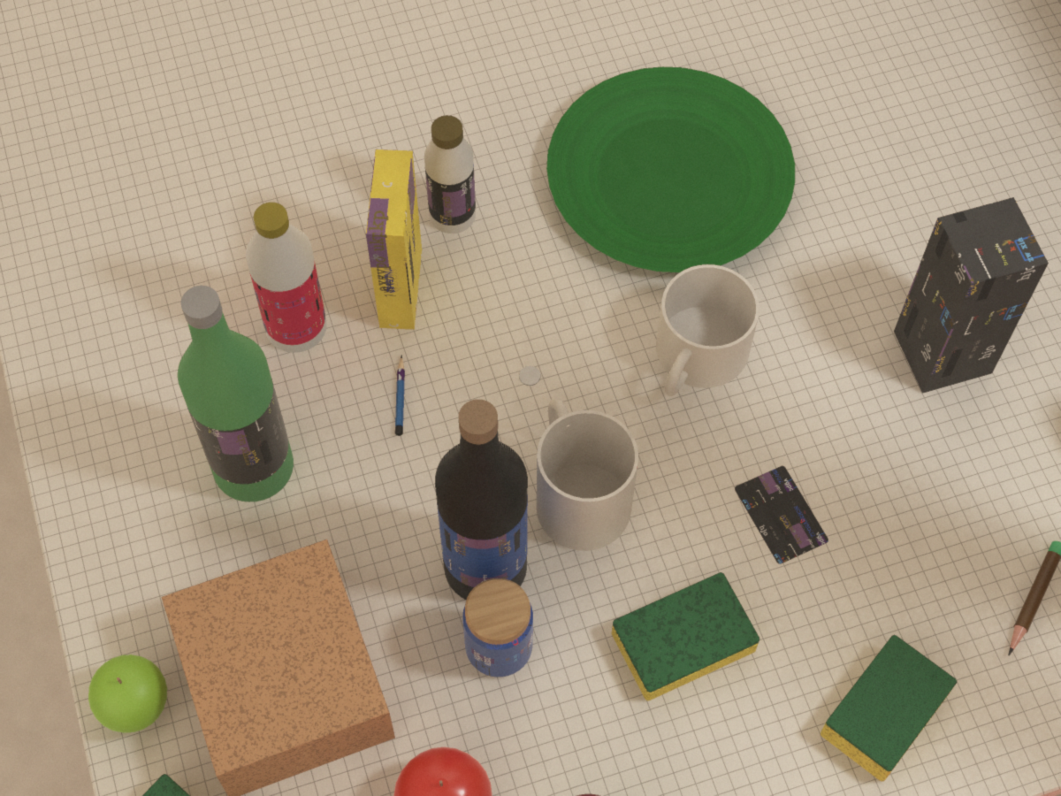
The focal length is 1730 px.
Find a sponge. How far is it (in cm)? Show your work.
Position in the image: (684, 636)
Endpoints: (626, 662), (743, 608)
Apparent span = √((743 - 626)² + (662 - 608)²) = 129 px
True span ≈ 11.5 cm
Depth = focal length × true span / apparent span = 1730 × 11.5 / 129 = 154.2 cm
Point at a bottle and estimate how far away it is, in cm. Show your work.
Position in the image: (232, 402)
Endpoints: (187, 408), (270, 377)
Apparent span = √((270 - 187)² + (408 - 377)²) = 89 px
True span ≈ 7.4 cm
Depth = focal length × true span / apparent span = 1730 × 7.4 / 89 = 143.8 cm
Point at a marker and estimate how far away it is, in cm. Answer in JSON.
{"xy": [1036, 593], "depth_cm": 155.5}
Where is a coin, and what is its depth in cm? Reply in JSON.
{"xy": [530, 375], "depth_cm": 166.7}
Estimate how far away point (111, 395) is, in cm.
165.7
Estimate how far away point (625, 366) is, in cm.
167.4
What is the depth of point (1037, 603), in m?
1.552
